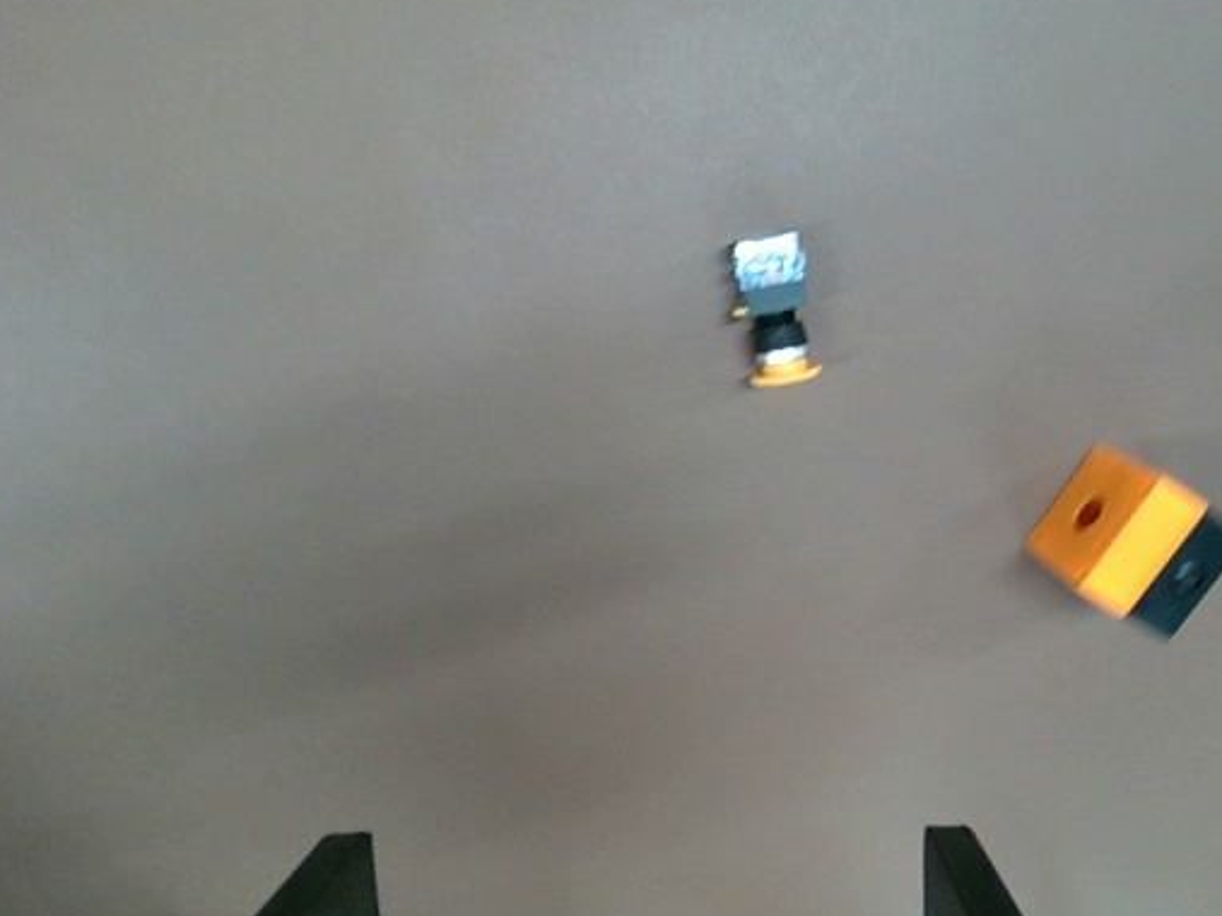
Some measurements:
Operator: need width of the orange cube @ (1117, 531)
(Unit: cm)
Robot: Looks like 9.5cm.
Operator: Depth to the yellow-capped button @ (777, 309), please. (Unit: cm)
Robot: Around 48.1cm.
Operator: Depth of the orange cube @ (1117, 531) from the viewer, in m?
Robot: Its depth is about 0.489m.
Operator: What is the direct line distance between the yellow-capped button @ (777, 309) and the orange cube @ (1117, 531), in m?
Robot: 0.213m or so.
